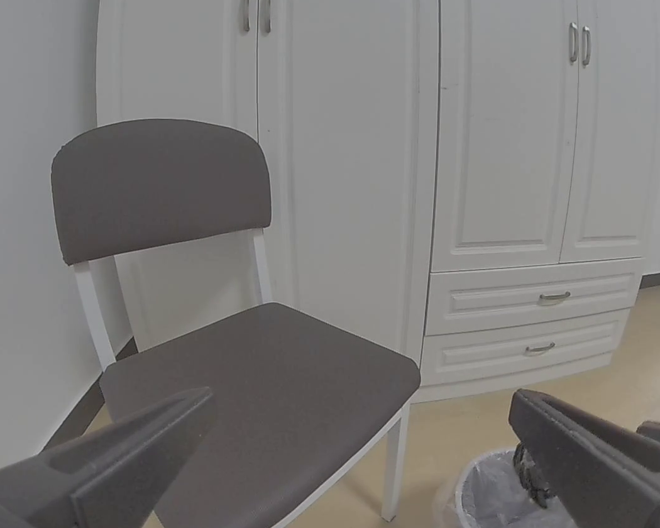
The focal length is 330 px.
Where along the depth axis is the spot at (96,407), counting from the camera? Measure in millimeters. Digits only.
877
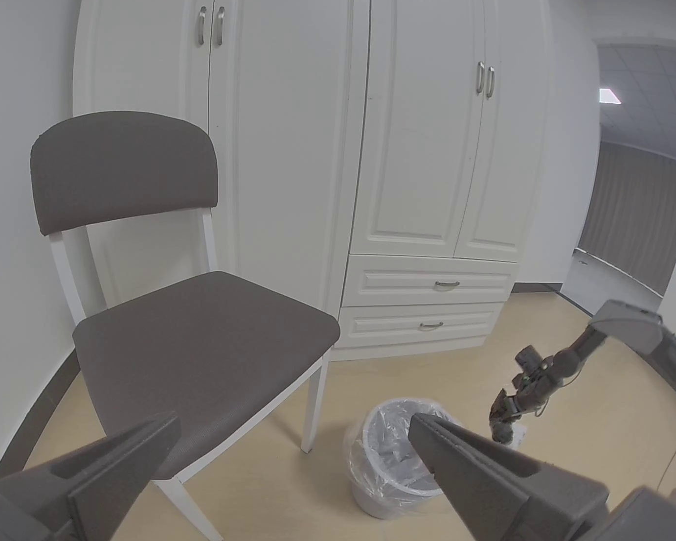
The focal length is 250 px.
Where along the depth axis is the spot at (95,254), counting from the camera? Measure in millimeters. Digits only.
542
